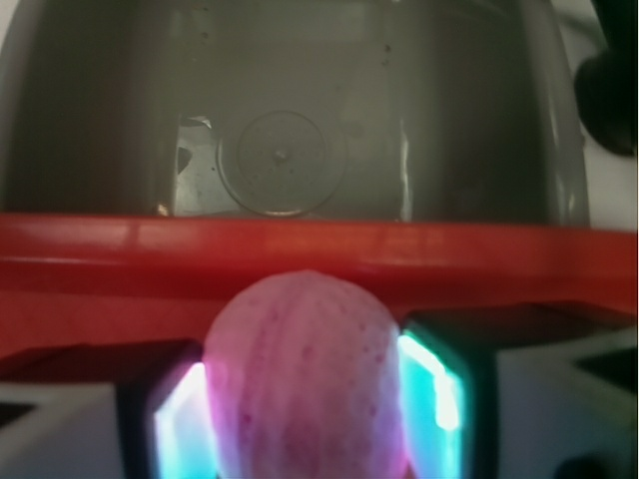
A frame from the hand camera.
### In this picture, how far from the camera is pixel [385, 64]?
145 millimeters, roughly.

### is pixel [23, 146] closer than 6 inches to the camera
Yes.

